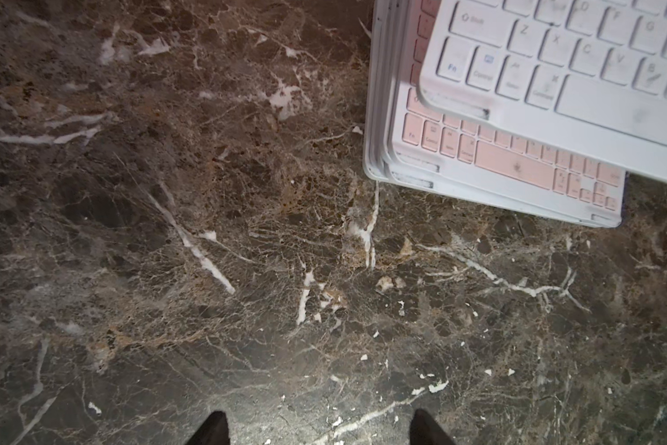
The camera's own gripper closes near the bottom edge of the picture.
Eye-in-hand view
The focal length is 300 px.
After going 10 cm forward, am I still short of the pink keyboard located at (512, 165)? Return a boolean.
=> true
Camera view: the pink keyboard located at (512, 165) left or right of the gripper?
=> right
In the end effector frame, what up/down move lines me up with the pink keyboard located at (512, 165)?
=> 3.9 cm up
